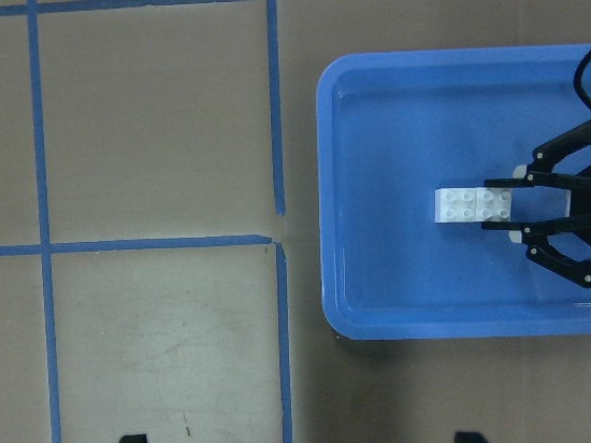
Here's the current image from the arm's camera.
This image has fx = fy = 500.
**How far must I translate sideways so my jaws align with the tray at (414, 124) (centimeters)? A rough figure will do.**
right 13 centimeters

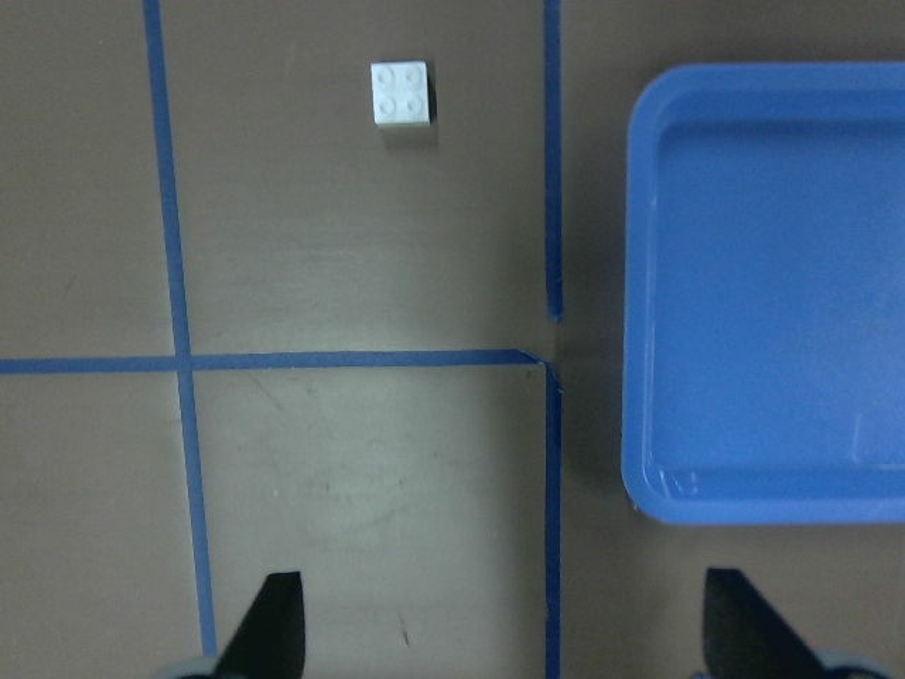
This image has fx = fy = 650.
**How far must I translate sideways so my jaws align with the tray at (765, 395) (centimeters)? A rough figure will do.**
right 18 centimeters

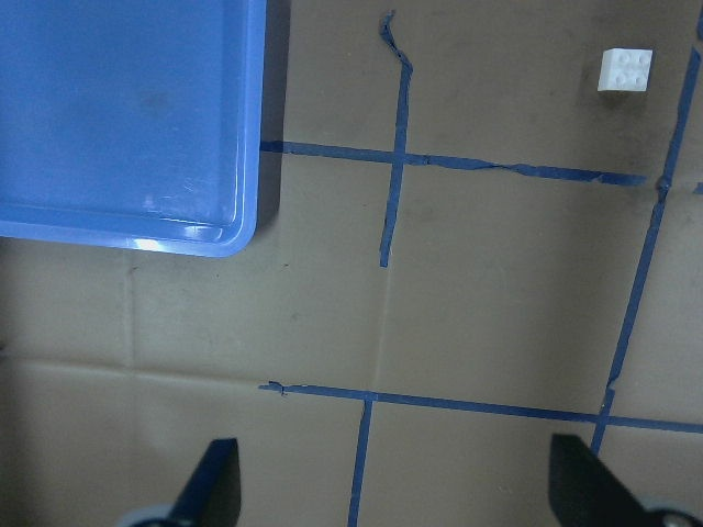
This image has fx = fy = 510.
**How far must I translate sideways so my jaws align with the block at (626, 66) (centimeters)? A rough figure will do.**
right 21 centimeters

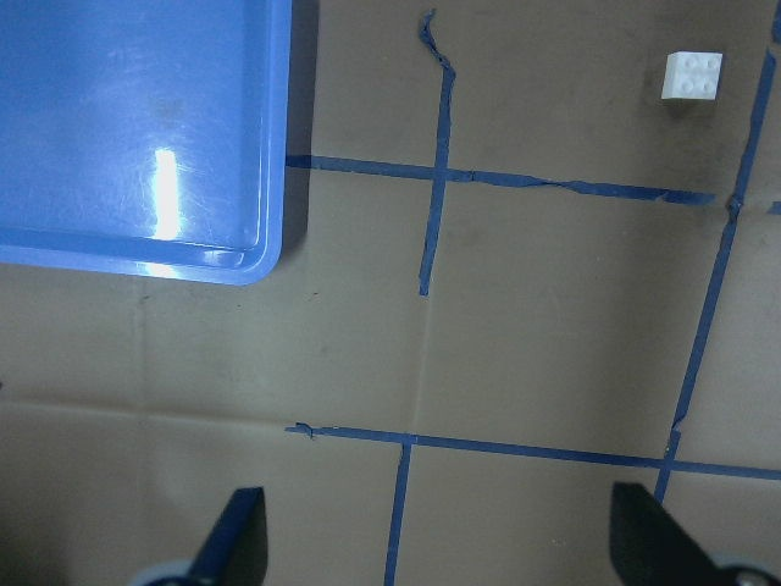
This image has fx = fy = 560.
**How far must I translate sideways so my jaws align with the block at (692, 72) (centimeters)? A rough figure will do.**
right 20 centimeters

